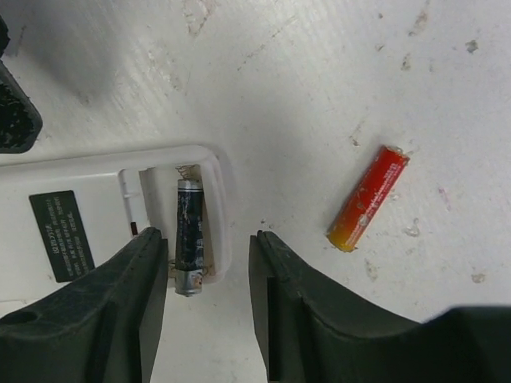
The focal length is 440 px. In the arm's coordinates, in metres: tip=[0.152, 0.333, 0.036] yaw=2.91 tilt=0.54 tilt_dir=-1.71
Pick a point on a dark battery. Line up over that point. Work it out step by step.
Dark battery: pixel (191, 189)
Going straight down, the gripper lands at: (208, 224)
Error right in the image ≈ -0.006 m
Error up in the image ≈ 0.013 m
Image right, in the arm's axes = (cos(yaw), sin(yaw)) = (cos(2.91), sin(2.91)) = (-0.973, 0.230)
Image up, in the arm's axes = (-sin(yaw), cos(yaw)) = (-0.230, -0.973)
Move = error right * image right + error up * image up = -0.006 * (-0.973, 0.230) + 0.013 * (-0.230, -0.973) = (0.003, -0.014) m
New position = tip + move = (0.152, 0.333) + (0.003, -0.014) = (0.155, 0.319) m
Distance to move = sqrt(0.003^2 + (-0.014)^2) = 0.014 m
Lined up before the move (within 0.02 m)? 0.014 < 0.02, so yes
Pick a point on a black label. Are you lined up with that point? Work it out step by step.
Black label: pixel (55, 204)
Going straight down, the gripper lands at: (208, 224)
Error right in the image ≈ -0.055 m
Error up in the image ≈ 0.008 m
Image right, in the arm's axes = (cos(yaw), sin(yaw)) = (cos(2.91), sin(2.91)) = (-0.973, 0.230)
Image up, in the arm's axes = (-sin(yaw), cos(yaw)) = (-0.230, -0.973)
Move = error right * image right + error up * image up = -0.055 * (-0.973, 0.230) + 0.008 * (-0.230, -0.973) = (0.052, -0.020) m
New position = tip + move = (0.152, 0.333) + (0.052, -0.020) = (0.204, 0.313) m
Distance to move = sqrt(0.052^2 + (-0.020)^2) = 0.056 m
Lined up (within 0.02 m)? 0.056 >= 0.02, so no
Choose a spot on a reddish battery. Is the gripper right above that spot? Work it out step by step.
Reddish battery: pixel (373, 188)
Going straight down, the gripper lands at: (208, 224)
Error right in the image ≈ 0.060 m
Error up in the image ≈ 0.012 m
Image right, in the arm's axes = (cos(yaw), sin(yaw)) = (cos(2.91), sin(2.91)) = (-0.973, 0.230)
Image up, in the arm's axes = (-sin(yaw), cos(yaw)) = (-0.230, -0.973)
Move = error right * image right + error up * image up = 0.060 * (-0.973, 0.230) + 0.012 * (-0.230, -0.973) = (-0.061, 0.002) m
New position = tip + move = (0.152, 0.333) + (-0.061, 0.002) = (0.091, 0.335) m
Distance to move = sqrt((-0.061)^2 + 0.002^2) = 0.061 m
Lined up (within 0.02 m)? 0.061 >= 0.02, so no
